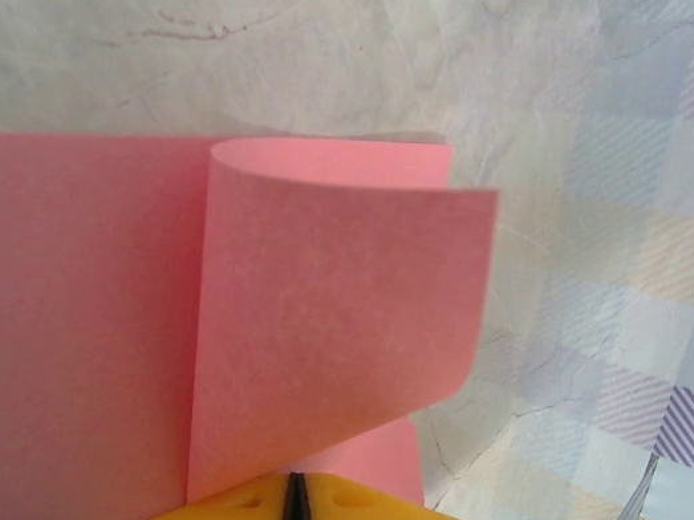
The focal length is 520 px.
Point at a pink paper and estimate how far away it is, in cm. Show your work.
Position in the image: (344, 279)
Edges: (335, 443), (355, 142)
Span in pixels = √((355 − 335)² + (443 − 142)²) = 302 px
True span ≈ 5.2 cm
Distance from the camera = focal length × true span ÷ span in pixels = 520 × 5.2 ÷ 302 = 9.0 cm
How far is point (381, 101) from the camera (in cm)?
8.2
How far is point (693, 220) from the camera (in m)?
0.31
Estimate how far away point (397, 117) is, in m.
0.09
